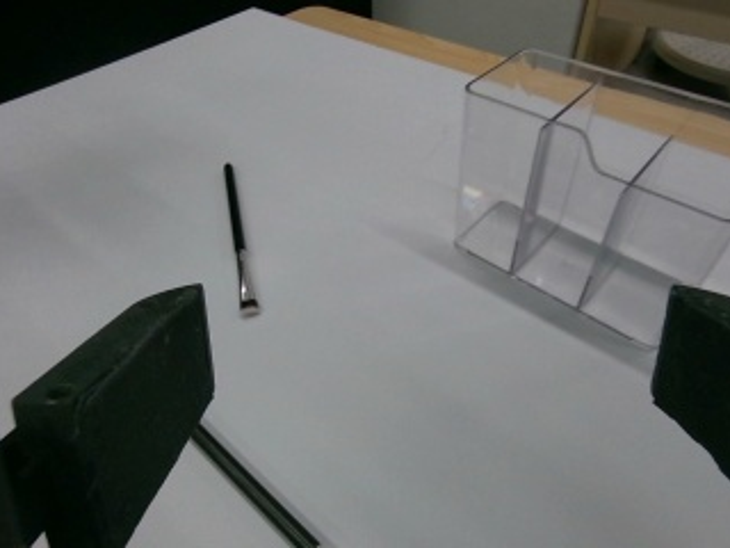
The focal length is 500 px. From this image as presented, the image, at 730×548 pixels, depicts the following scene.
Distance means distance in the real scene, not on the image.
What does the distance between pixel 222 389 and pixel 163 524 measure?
0.205 ft

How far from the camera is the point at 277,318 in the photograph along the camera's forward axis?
0.897 ft

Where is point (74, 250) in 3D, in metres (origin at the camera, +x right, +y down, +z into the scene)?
(-0.185, -0.015, 0.323)

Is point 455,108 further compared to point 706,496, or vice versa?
point 455,108

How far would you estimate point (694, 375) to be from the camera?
8.3 centimetres

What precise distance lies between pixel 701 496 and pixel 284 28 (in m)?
0.57

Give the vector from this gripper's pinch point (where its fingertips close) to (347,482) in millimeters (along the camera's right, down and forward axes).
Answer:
(-21, 81, 97)

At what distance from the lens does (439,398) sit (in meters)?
0.23

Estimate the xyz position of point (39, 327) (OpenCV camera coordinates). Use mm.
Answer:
(-179, 30, 280)

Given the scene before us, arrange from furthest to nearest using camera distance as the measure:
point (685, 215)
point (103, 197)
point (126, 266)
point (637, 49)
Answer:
point (637, 49)
point (103, 197)
point (126, 266)
point (685, 215)

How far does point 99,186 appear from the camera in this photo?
1.217 feet

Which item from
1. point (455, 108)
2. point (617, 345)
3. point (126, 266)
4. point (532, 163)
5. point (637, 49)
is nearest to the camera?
point (532, 163)

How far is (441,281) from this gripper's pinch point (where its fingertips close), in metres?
0.17

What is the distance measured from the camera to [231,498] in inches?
8.19

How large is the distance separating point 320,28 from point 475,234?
437 mm

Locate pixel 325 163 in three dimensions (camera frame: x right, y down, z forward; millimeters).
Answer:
(-29, -83, 373)

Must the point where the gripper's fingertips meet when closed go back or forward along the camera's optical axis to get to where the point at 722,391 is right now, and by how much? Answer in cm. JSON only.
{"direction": "back", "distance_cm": 3.5}

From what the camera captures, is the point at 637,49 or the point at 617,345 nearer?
the point at 617,345

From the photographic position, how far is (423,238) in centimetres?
31.0

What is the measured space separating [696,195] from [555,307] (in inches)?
3.44

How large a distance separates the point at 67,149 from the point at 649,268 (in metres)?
0.43

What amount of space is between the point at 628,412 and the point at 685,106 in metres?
0.14

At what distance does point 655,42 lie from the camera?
1637 mm

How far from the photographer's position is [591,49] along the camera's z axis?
1358 millimetres

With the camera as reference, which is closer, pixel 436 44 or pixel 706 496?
pixel 706 496

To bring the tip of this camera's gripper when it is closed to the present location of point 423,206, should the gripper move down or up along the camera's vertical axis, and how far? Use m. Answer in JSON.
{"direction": "up", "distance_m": 0.051}

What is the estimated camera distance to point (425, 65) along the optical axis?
0.48 metres
